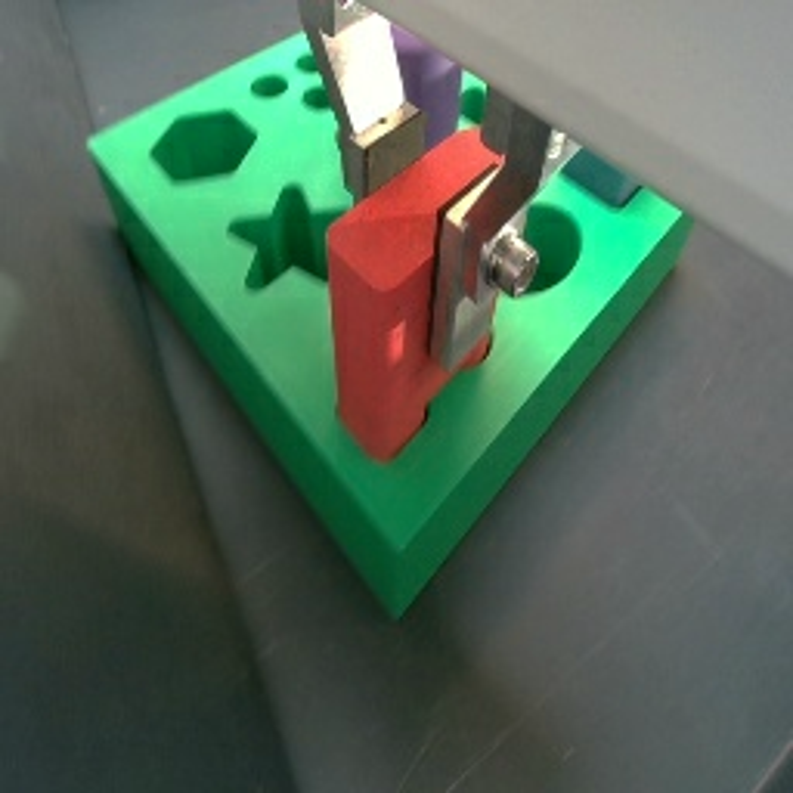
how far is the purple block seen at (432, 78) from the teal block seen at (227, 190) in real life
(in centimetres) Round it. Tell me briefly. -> Close to 10cm.
